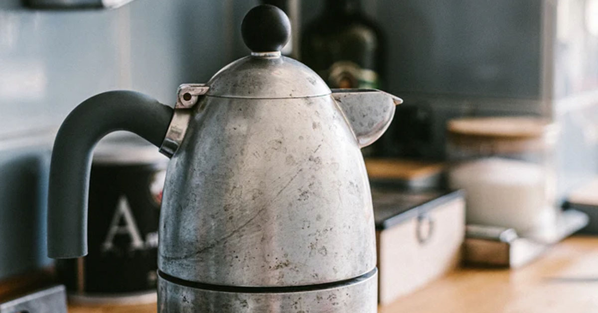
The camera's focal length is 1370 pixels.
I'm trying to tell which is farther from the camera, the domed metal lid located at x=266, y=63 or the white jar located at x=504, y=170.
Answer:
The white jar
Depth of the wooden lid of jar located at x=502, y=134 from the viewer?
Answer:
1.157 m
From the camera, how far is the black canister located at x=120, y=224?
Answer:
0.988 m
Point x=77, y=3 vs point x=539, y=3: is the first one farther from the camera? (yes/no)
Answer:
No
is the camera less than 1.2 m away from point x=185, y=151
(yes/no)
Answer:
Yes
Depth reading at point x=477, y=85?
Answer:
1.283 m
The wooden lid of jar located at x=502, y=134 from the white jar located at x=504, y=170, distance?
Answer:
0.042 m
